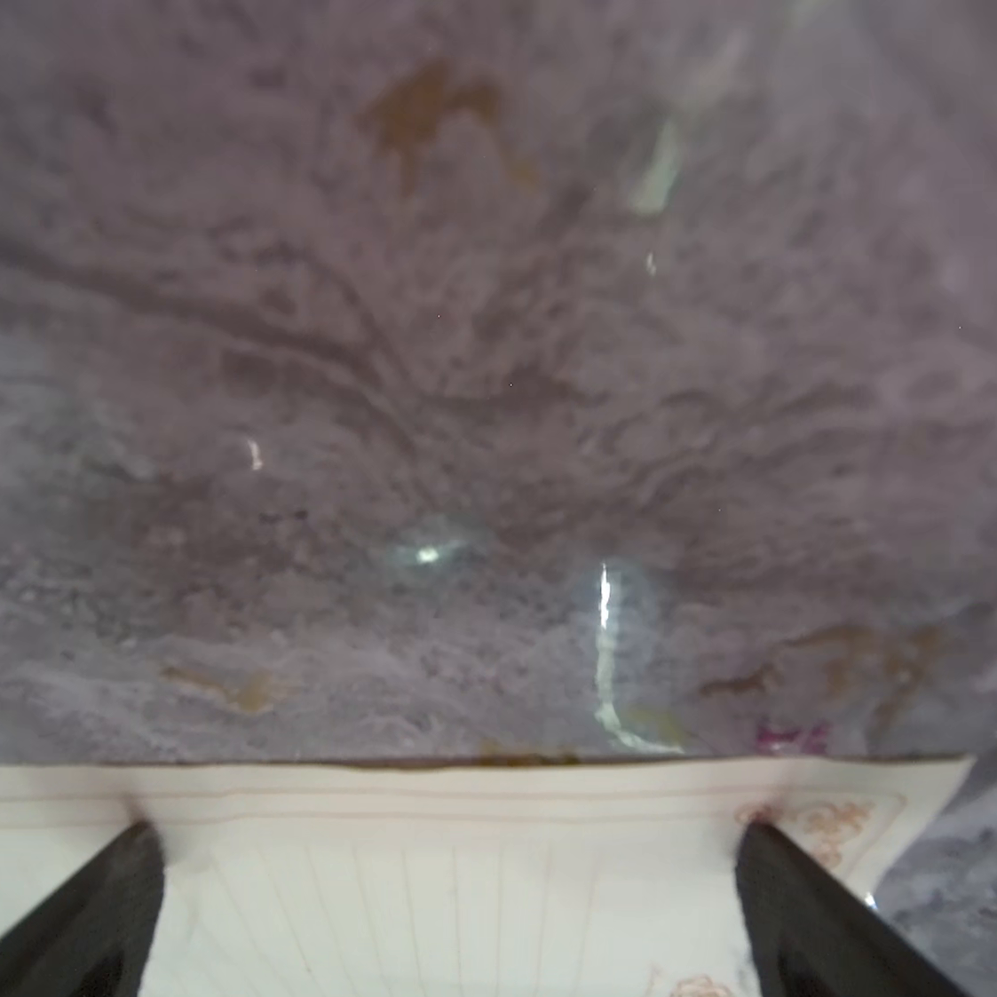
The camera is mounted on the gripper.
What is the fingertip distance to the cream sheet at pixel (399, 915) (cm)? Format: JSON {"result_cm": 2.9}
